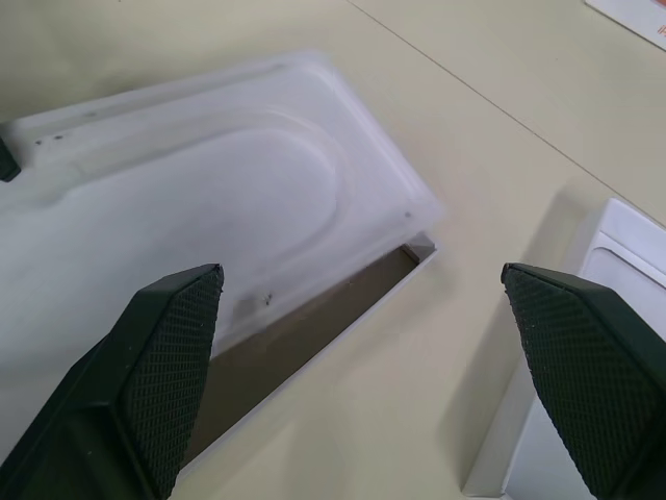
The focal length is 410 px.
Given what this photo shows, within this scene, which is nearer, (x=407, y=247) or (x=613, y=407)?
(x=613, y=407)

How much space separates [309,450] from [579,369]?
9.9 centimetres

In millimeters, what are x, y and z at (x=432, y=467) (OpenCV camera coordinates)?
(39, 81, 152)

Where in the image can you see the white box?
(343, 311)

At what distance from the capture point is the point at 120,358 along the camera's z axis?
0.060 metres

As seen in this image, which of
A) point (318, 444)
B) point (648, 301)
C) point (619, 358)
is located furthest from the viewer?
point (648, 301)

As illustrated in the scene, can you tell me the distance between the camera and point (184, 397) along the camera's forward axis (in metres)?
0.075

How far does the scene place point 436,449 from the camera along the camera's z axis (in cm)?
15.6

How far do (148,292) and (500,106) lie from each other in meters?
0.280

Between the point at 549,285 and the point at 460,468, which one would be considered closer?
the point at 549,285

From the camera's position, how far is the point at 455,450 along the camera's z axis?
0.157 metres

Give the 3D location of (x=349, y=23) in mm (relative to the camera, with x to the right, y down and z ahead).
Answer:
(15, -163, 295)

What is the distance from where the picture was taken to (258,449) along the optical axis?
5.31 inches

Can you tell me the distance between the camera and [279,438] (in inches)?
5.47

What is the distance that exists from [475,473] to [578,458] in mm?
93

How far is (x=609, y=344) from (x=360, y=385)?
0.344ft

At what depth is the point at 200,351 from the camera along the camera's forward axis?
85 mm

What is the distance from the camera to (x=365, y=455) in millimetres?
147
